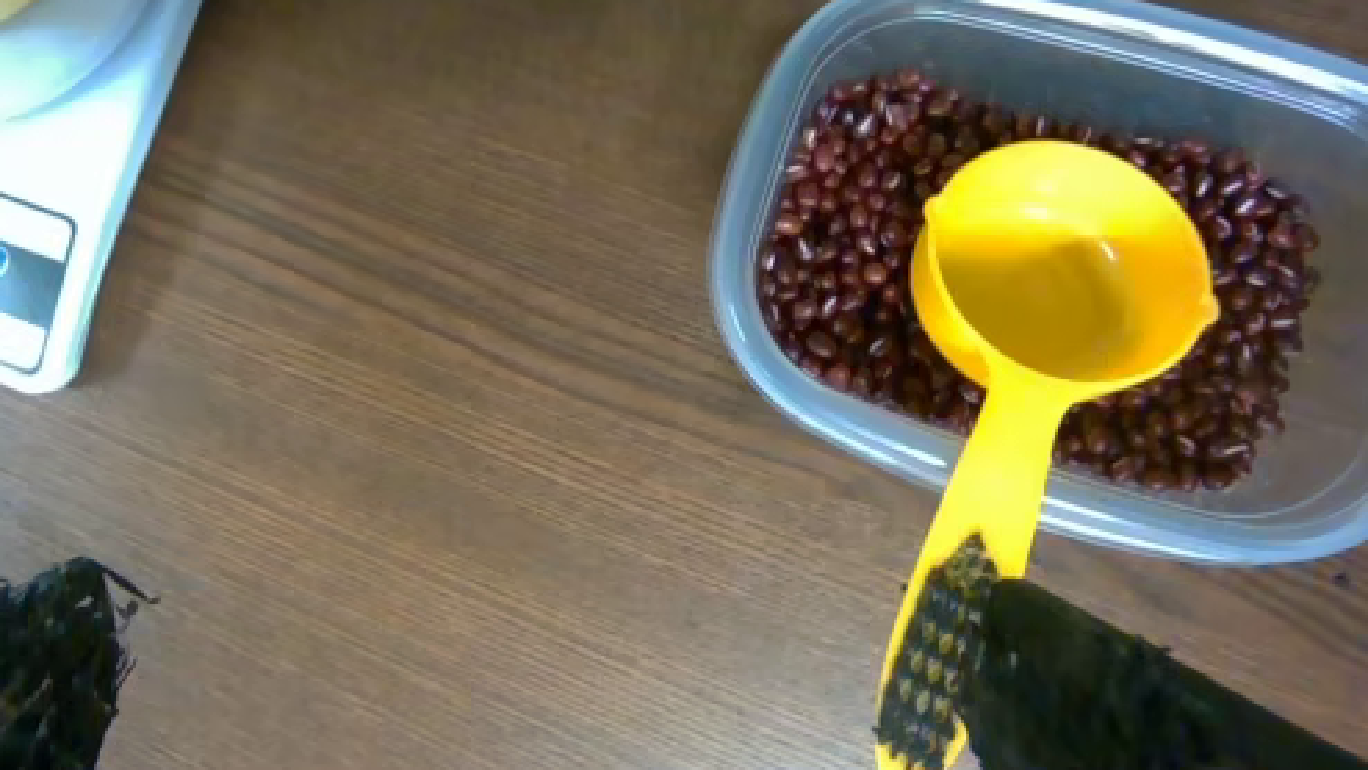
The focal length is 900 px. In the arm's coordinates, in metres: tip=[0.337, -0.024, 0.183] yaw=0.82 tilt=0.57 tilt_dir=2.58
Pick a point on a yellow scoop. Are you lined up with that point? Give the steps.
Yellow scoop: at (1062, 272)
Where the gripper would land: (627, 479)
Offset right in the image ≈ 0.115 m
Offset up in the image ≈ 0.057 m
Image right, in the arm's axes = (cos(yaw), sin(yaw)) = (cos(0.82), sin(0.82)) = (0.682, 0.731)
Image up, in the arm's axes = (-sin(yaw), cos(yaw)) = (-0.731, 0.682)
Move = offset right * image right + offset up * image up = 0.115 * (0.682, 0.731) + 0.057 * (-0.731, 0.682) = (0.037, 0.123) m
Goal = tip + move = (0.337, -0.024) + (0.037, 0.123) = (0.374, 0.099) m
Distance to move = sqrt(0.037^2 + 0.123^2) = 0.128 m
Lined up (within 0.02 m)? 0.128 >= 0.02, so no
